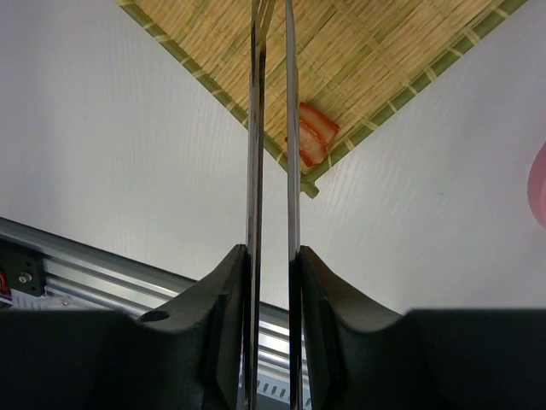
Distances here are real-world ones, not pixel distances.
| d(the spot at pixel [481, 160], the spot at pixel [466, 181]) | 1.9 centimeters |
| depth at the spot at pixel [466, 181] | 25.6 centimeters |
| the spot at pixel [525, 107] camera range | 22.5 centimeters |
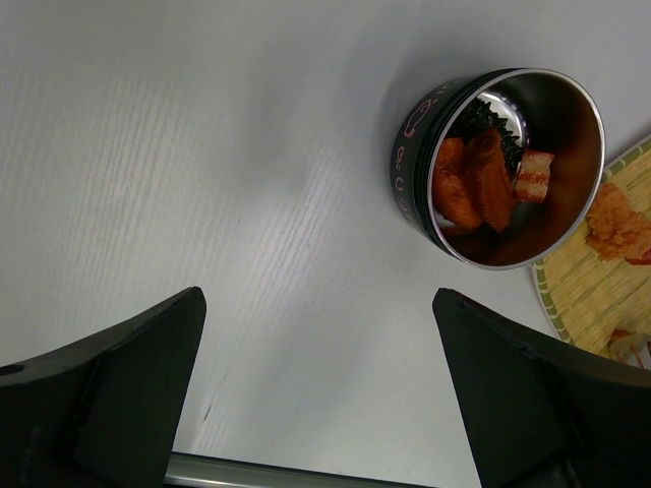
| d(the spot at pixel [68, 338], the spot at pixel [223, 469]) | 16.5 centimeters |
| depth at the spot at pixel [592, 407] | 6.4 centimeters |
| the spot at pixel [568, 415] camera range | 7.0 centimeters |
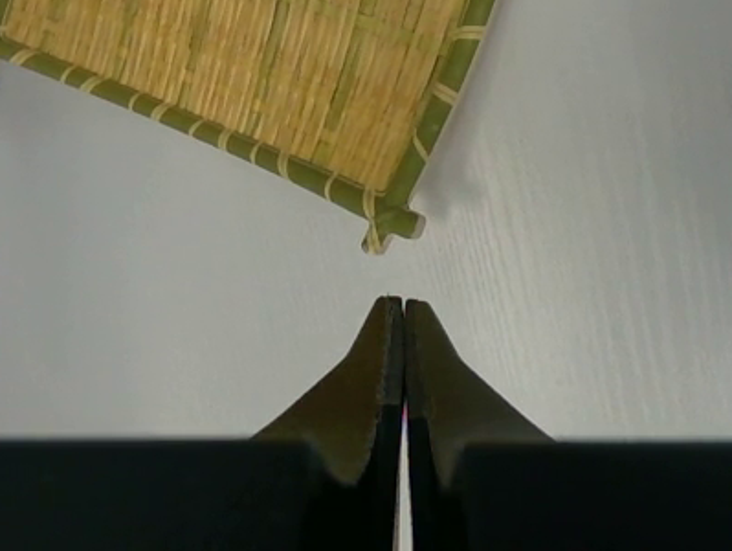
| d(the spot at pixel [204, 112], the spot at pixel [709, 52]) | 18.4 centimeters |
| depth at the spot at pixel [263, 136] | 27.2 centimeters |
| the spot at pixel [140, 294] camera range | 33.4 centimeters |
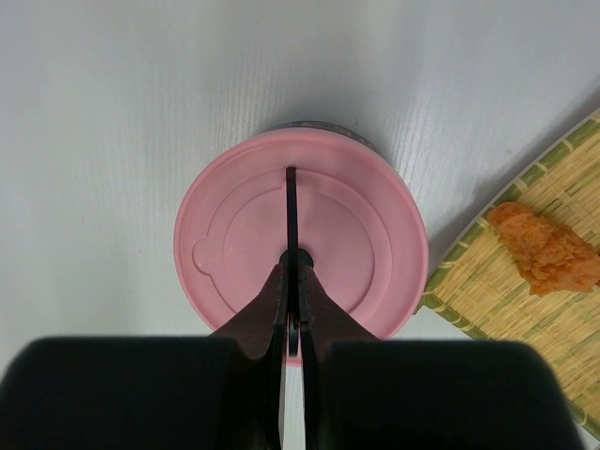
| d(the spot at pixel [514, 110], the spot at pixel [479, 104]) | 2.0 centimeters |
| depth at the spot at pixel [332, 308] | 9.8 centimeters |
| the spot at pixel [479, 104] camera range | 20.5 centimeters |
